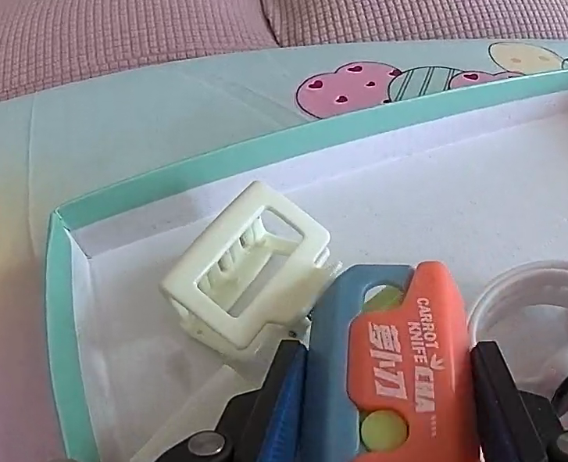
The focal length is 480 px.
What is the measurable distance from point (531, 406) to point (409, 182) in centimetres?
13.3

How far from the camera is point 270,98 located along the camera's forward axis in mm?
245

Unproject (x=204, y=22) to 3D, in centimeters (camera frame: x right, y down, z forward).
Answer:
(-6.8, -16.2, 35.1)

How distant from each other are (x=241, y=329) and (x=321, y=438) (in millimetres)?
47

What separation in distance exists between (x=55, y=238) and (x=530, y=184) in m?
0.20

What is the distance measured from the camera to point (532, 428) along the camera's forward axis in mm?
73

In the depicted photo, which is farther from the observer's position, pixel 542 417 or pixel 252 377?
pixel 252 377

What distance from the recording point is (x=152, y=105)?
0.25 m

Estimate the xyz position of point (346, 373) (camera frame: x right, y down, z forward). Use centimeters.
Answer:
(1.3, 3.2, 10.5)

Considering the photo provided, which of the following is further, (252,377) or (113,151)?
(113,151)

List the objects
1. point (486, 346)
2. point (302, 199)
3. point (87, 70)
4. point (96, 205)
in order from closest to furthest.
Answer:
point (486, 346)
point (96, 205)
point (302, 199)
point (87, 70)

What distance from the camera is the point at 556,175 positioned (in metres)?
0.20

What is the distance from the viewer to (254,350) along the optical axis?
13.8 centimetres

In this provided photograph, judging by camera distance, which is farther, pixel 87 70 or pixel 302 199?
pixel 87 70

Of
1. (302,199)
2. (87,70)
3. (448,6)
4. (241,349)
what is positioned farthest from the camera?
(448,6)

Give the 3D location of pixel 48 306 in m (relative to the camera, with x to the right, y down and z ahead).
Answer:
(-0.078, 0.024, 0.142)

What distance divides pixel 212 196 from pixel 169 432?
9.6cm

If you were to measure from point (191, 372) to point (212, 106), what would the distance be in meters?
0.14

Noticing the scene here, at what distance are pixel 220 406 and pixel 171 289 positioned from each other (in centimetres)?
3.7

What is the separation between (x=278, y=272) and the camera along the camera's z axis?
0.484 feet

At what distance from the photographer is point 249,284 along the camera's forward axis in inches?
5.94

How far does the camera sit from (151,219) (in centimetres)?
18.6

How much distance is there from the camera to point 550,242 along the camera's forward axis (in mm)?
177
